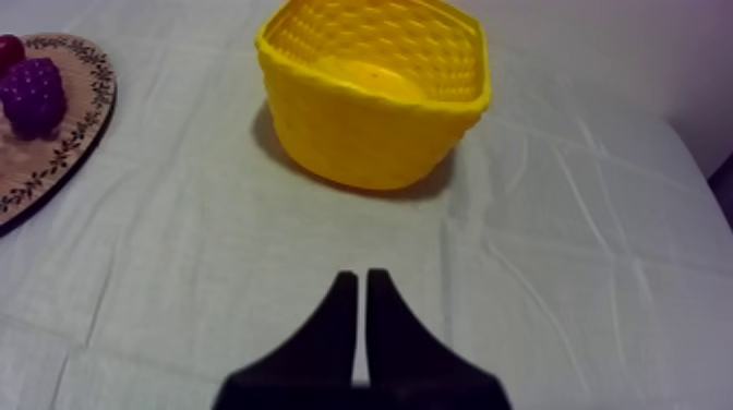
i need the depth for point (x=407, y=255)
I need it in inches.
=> The camera is 12.5 inches from point (x=407, y=255).
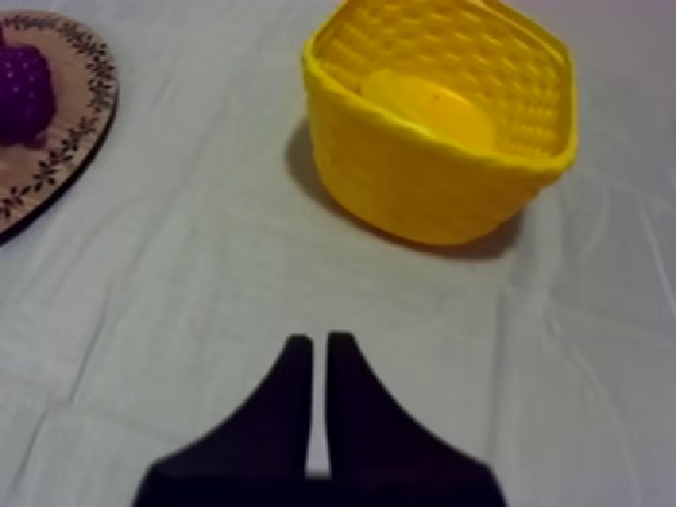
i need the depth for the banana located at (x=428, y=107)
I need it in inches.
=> The camera is 17.3 inches from the banana located at (x=428, y=107).
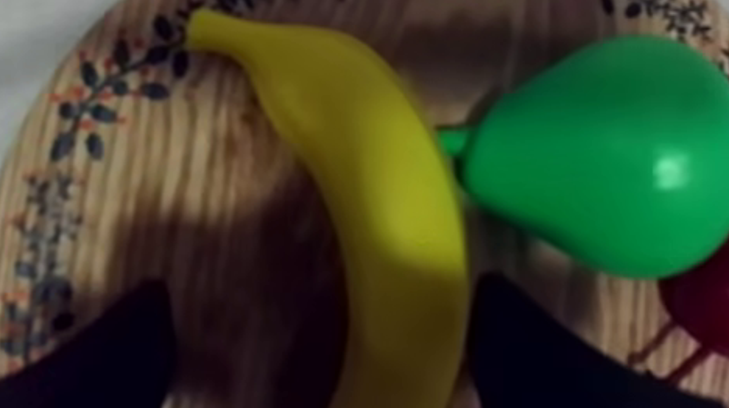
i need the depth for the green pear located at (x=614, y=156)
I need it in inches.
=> The camera is 5.0 inches from the green pear located at (x=614, y=156).
